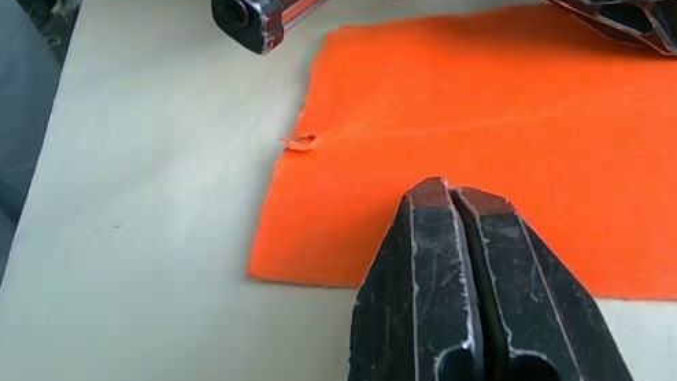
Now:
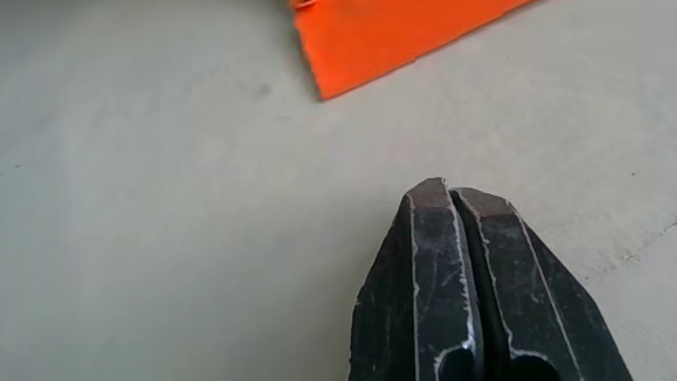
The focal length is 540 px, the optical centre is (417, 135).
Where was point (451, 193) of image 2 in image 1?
on the gripper
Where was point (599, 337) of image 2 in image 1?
on the gripper
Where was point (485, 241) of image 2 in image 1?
on the gripper
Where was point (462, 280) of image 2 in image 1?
on the gripper
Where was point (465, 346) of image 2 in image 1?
on the gripper
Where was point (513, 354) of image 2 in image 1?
on the gripper
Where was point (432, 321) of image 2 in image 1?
on the gripper
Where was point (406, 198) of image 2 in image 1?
on the gripper
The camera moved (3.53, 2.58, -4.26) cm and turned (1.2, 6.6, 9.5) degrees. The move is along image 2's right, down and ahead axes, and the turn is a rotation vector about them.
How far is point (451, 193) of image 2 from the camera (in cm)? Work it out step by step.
Match in image 1: it moves with the camera, so can't triangulate
Depth ≈ 9.0 cm
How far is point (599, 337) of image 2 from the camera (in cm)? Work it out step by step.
Match in image 1: it moves with the camera, so can't triangulate
Depth ≈ 6.2 cm
